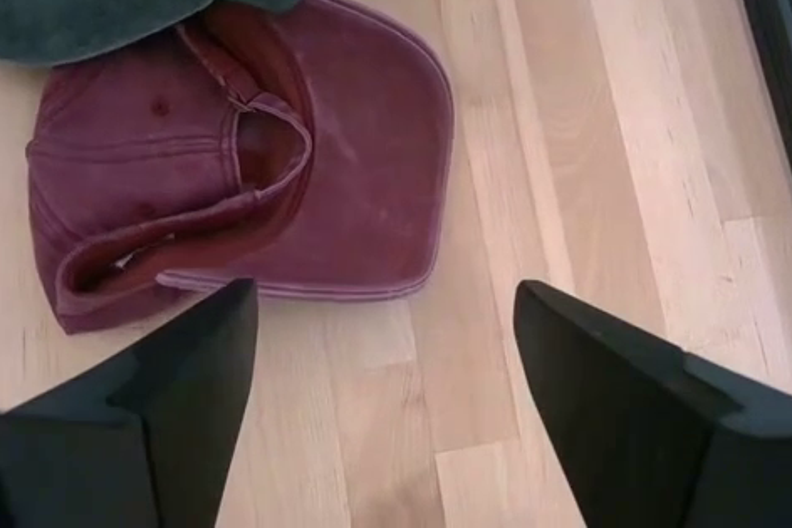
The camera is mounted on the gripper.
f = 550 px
Operator: In this image, how far are the gripper's fingertips from the maroon cap at pixel (x=244, y=160) (centimetres)?
Robot: 18.9 cm
